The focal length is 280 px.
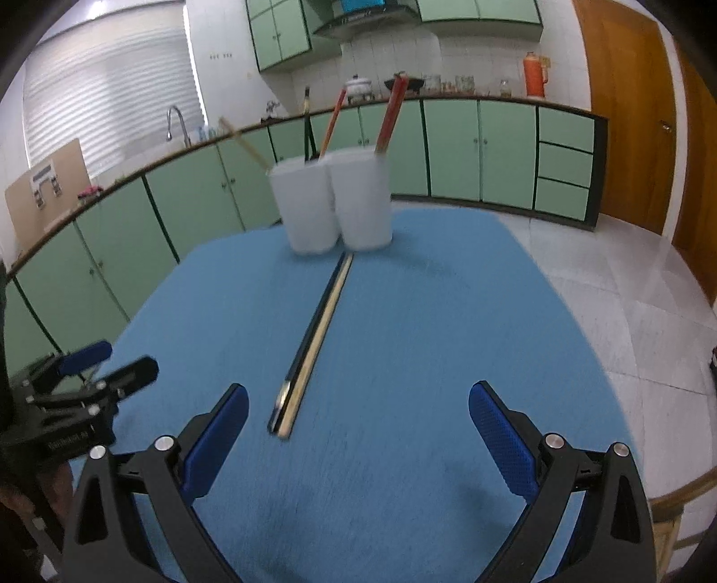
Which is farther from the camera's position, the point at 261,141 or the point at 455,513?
the point at 261,141

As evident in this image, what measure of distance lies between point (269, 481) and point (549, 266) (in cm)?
136.6

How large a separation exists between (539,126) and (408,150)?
89.8 cm

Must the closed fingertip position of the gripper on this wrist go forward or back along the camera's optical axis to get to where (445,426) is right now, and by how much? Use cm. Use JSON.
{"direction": "forward", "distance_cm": 2.9}

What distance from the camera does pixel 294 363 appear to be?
214 millimetres

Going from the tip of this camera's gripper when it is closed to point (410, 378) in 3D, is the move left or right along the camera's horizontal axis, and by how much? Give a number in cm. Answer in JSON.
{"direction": "right", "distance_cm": 3.6}

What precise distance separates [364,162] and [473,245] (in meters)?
0.170

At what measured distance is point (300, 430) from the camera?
0.172 metres

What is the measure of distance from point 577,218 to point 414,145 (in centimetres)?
118.6

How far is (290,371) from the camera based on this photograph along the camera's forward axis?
209 mm

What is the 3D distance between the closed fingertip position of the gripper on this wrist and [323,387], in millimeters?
79

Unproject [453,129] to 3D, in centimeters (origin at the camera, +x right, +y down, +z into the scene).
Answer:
(58.5, -108.9, 138.3)

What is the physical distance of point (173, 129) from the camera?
1313 millimetres

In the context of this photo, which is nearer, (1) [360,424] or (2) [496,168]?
(1) [360,424]

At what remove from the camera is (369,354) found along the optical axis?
217 millimetres

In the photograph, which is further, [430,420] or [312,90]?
[312,90]

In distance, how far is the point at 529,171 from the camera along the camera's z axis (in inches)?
51.05

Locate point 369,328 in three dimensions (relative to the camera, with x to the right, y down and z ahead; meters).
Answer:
(0.009, 0.020, 0.240)

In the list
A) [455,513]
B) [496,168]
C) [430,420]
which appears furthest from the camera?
[496,168]

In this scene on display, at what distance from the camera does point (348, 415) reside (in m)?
0.178

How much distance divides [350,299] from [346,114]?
193.9 cm

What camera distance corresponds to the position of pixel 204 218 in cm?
134.5

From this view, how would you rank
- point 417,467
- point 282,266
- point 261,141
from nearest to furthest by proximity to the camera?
point 417,467 < point 282,266 < point 261,141

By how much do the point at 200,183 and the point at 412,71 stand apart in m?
1.807

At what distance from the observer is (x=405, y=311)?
0.250 metres

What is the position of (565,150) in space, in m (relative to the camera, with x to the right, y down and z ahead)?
(1.206, -0.905, 1.065)

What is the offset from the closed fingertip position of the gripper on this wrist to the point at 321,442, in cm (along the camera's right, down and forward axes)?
(-2.5, 5.3, 3.4)
